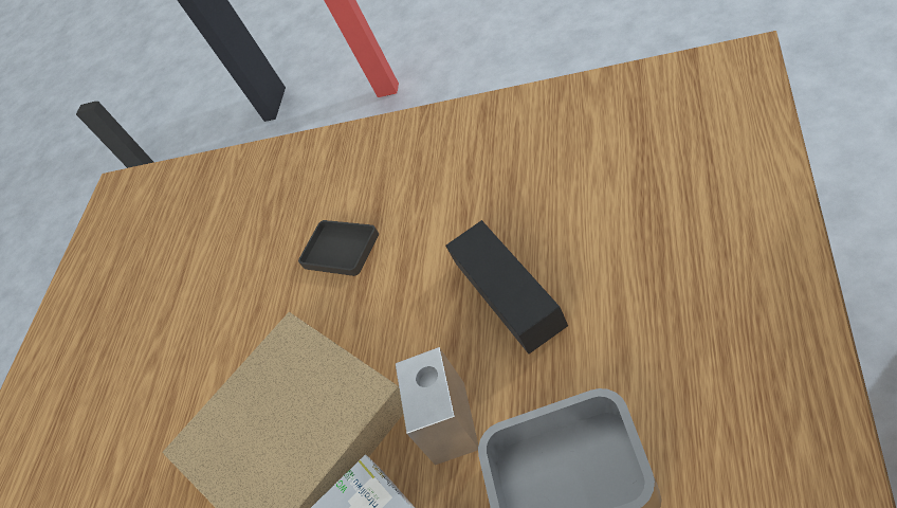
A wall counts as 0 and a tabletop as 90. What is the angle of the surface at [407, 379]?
around 90 deg

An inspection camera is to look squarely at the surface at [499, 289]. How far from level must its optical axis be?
around 90 deg

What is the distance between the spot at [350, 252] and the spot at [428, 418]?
around 0.270 m

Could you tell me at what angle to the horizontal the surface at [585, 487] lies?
around 0 deg

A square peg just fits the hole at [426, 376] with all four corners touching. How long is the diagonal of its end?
around 0.019 m

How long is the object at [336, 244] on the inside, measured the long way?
around 0.070 m

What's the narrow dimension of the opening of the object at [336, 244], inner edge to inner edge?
around 0.054 m

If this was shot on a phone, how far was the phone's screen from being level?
around 43 deg

